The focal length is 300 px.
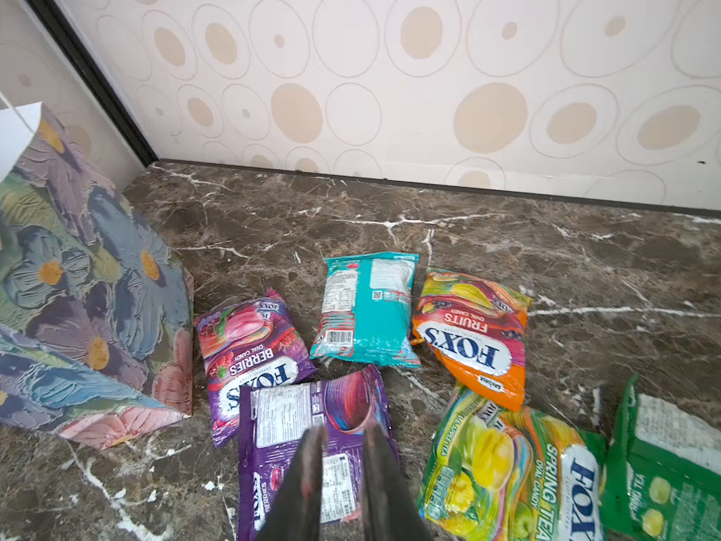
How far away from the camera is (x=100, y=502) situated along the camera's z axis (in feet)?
1.024

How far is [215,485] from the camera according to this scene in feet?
1.029

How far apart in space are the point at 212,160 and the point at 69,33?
1.015 ft

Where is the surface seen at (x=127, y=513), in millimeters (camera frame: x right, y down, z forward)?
(-245, 238, 304)

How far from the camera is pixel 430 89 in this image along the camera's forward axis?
47.2 centimetres

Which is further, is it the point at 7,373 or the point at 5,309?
the point at 7,373

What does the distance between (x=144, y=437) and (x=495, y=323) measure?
1.391ft

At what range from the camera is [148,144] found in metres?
0.717

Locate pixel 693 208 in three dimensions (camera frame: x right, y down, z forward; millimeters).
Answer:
(484, -86, 470)

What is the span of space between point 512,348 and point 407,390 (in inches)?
4.75

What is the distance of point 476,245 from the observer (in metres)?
0.465

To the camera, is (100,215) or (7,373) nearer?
(7,373)

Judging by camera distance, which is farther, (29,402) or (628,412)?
(628,412)

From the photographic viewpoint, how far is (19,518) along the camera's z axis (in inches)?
12.14

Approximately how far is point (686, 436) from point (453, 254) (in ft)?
0.910

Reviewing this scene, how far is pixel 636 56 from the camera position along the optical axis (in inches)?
15.08

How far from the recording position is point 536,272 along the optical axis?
430 millimetres

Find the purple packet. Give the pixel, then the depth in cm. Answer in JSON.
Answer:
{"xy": [285, 411], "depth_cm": 31.6}
